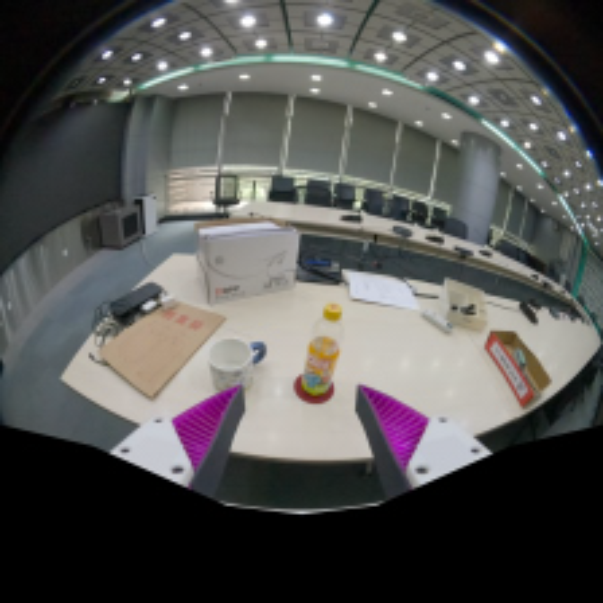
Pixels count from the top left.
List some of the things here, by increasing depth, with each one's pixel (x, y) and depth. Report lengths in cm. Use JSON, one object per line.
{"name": "orange juice bottle", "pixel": [327, 337], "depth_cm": 39.2}
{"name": "white mug", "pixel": [232, 362], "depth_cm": 51.0}
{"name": "brown paper envelope", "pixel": [154, 348], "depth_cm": 51.3}
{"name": "white cardboard box", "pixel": [238, 259], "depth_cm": 68.8}
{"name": "beige plastic container", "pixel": [453, 292], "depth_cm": 85.7}
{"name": "white paper sheet", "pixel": [364, 286], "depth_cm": 94.0}
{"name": "gray loudspeaker", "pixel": [119, 227], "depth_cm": 264.7}
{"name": "black office chair", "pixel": [453, 227], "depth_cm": 313.6}
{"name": "black office chair", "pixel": [227, 187], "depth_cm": 429.5}
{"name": "black office chair", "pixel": [313, 192], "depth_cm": 432.5}
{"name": "black office chair", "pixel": [281, 189], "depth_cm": 435.3}
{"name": "black office chair", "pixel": [372, 200], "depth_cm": 474.2}
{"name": "black office chair", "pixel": [343, 195], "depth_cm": 478.1}
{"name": "black office chair", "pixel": [399, 208], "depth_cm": 492.2}
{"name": "black office chair", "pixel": [418, 211], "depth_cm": 527.9}
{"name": "black office chair", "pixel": [437, 219], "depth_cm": 538.1}

